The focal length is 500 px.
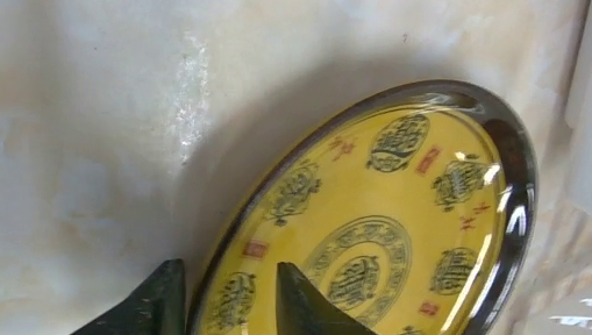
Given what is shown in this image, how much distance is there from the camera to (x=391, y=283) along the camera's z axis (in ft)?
0.650

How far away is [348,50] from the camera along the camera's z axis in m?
0.155

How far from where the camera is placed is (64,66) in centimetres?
11.0

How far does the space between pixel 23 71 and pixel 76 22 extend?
1.6cm

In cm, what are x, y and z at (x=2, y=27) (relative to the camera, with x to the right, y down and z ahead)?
(-6.2, -3.0, 10.1)

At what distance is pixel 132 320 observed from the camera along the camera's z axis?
0.091 meters

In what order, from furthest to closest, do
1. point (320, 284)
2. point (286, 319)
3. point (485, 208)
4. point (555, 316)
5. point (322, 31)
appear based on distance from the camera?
1. point (555, 316)
2. point (485, 208)
3. point (320, 284)
4. point (322, 31)
5. point (286, 319)

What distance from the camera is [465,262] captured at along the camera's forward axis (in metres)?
0.218

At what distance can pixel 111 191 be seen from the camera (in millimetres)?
126

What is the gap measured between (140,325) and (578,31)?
0.204 m

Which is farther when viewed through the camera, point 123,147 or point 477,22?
point 477,22

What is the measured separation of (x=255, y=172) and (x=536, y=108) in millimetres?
130

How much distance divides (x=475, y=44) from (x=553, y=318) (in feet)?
0.495

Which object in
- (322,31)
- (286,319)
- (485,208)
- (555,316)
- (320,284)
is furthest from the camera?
(555,316)

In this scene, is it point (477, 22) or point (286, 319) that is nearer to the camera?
point (286, 319)

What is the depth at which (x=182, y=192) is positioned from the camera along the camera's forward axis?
0.453 ft

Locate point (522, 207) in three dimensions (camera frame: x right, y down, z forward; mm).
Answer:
(90, 17, 215)

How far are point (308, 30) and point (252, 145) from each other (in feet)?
0.116

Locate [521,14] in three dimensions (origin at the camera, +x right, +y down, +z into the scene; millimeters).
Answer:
(78, -53, 194)

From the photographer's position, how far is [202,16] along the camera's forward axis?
126mm

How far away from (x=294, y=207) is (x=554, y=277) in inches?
7.64

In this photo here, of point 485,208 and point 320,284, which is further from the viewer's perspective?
point 485,208

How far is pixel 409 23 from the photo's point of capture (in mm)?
165
